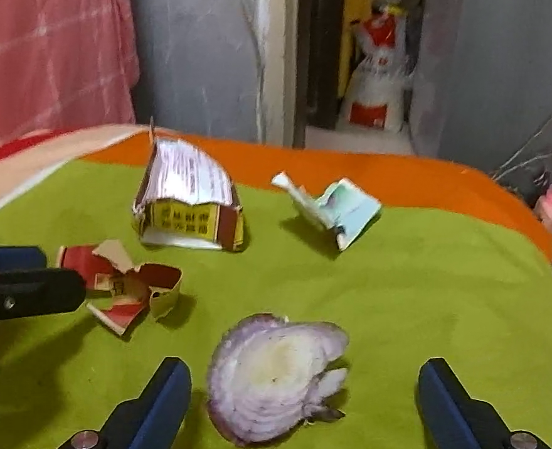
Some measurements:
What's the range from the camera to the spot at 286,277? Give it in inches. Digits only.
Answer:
7
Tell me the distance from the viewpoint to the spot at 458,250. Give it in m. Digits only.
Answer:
0.17
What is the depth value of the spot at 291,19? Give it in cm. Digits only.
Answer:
59
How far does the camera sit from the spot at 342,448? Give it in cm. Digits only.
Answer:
10
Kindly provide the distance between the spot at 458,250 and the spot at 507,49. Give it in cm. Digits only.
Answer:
88
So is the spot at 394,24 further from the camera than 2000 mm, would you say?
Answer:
no
